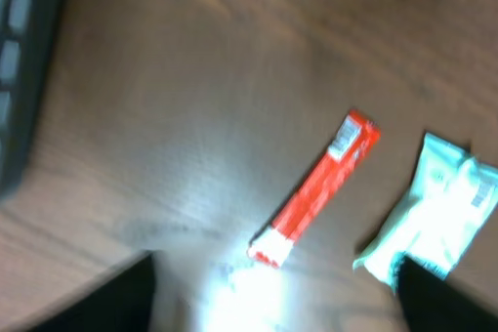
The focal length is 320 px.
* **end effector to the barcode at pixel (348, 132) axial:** 17.7 cm.
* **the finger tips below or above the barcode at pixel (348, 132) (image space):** Below.
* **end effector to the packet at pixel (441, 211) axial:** 14.1 cm.
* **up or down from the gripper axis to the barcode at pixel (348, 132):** Down.
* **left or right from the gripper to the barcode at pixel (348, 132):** Right.
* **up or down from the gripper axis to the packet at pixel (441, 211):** Down.
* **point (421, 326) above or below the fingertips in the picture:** Below.
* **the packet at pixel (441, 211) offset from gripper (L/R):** Right: 13.8 cm.
